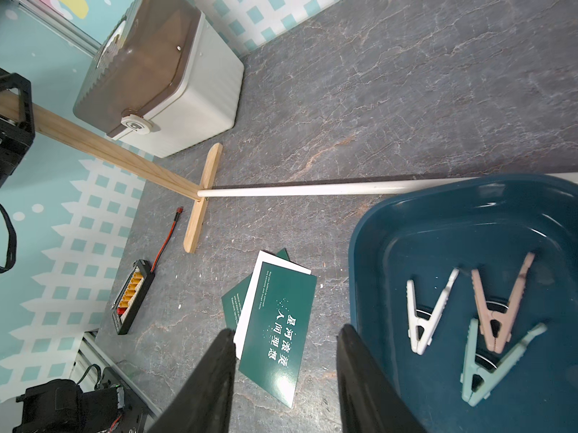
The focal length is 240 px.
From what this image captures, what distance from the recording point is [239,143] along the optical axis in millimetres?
494

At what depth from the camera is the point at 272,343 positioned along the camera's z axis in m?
0.325

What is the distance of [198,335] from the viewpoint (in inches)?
16.12

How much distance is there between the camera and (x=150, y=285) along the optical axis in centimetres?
54.0

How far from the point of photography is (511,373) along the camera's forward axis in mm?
197

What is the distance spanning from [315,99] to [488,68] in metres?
0.225

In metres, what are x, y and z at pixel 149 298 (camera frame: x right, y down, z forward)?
(-0.308, 0.167, 0.529)

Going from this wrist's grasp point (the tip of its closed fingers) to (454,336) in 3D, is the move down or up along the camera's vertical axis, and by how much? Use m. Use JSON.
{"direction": "down", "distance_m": 0.050}

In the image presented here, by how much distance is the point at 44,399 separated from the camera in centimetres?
37.8

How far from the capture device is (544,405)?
18.4 centimetres

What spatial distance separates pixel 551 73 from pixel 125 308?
76.7cm

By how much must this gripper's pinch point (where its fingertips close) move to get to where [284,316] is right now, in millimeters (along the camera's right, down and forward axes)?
(-10, 76, 230)

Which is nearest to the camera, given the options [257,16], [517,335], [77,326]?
[517,335]

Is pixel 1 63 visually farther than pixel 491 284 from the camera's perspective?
Yes

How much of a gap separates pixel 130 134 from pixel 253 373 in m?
0.545

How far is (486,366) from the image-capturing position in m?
0.202

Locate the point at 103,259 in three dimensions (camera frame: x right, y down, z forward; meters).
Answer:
(-0.555, 0.120, 0.711)

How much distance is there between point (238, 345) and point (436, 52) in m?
0.455

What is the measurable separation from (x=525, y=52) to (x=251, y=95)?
1.408 feet

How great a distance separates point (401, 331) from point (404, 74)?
297 mm

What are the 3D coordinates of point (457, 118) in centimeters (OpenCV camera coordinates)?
(18.8, -10.2, 27.2)

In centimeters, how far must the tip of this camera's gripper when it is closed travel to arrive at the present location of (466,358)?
19.2

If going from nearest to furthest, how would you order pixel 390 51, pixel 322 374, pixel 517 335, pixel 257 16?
pixel 517 335 < pixel 322 374 < pixel 390 51 < pixel 257 16

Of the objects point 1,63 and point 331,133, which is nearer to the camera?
point 331,133

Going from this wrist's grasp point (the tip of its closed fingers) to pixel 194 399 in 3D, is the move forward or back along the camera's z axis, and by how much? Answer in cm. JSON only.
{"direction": "back", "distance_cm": 3.4}

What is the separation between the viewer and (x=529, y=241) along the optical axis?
0.209 metres

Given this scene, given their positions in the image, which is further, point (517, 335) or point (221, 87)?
point (221, 87)
